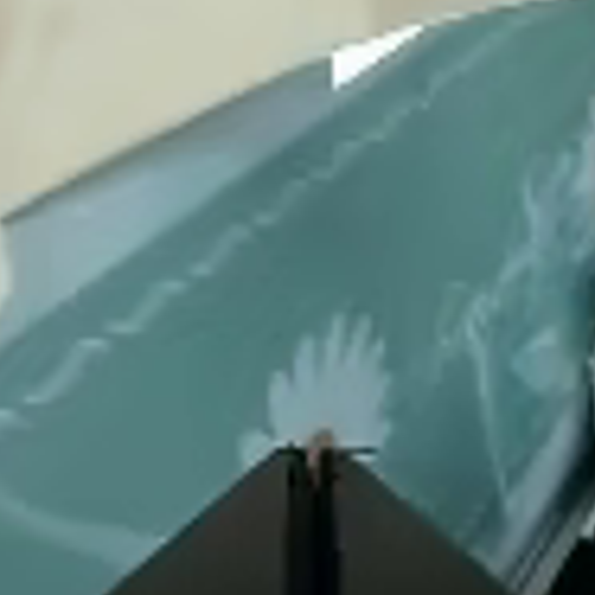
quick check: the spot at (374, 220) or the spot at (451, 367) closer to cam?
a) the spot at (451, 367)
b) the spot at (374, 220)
b) the spot at (374, 220)
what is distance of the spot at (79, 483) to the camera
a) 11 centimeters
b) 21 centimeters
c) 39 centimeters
c) 39 centimeters
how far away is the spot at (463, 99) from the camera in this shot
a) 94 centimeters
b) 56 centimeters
b) 56 centimeters
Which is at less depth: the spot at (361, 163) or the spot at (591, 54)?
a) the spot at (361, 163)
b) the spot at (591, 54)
a) the spot at (361, 163)
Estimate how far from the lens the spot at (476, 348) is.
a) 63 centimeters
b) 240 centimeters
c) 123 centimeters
a) 63 centimeters
